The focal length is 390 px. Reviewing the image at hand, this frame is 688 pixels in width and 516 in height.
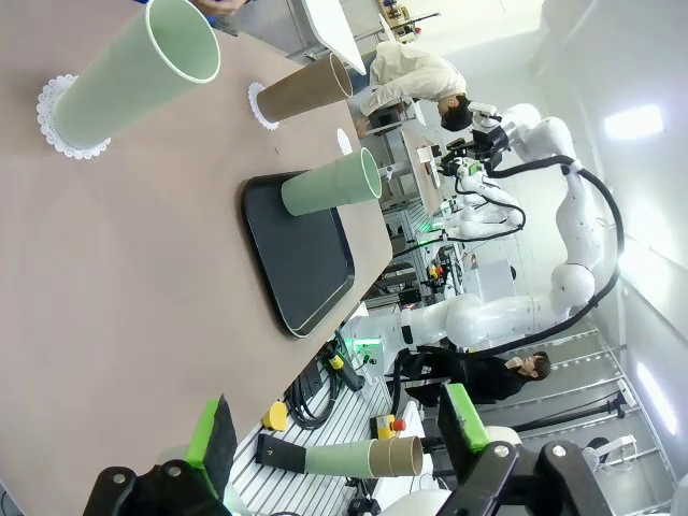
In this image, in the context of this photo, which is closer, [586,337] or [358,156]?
[358,156]

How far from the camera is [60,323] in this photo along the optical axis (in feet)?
0.866

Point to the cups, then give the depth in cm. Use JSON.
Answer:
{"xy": [134, 70], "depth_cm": 23.1}

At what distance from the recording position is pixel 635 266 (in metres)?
3.099

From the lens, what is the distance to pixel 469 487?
0.261 ft

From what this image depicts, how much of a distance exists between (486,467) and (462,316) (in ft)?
3.178

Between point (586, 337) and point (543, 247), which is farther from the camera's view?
point (543, 247)

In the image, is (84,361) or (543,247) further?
(543,247)

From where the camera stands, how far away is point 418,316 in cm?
109.8

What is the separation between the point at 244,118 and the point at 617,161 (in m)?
3.743

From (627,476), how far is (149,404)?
12.149ft

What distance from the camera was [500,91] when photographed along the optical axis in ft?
14.546

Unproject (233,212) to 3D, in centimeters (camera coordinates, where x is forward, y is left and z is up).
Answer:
(52.9, 15.1, 7.1)

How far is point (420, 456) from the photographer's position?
73.6cm

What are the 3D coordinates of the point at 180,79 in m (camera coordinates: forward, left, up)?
(0.245, 0.117, 0.134)

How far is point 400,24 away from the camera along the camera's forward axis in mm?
3754

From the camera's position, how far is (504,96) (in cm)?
444.1

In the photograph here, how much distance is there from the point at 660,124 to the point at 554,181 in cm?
269.6
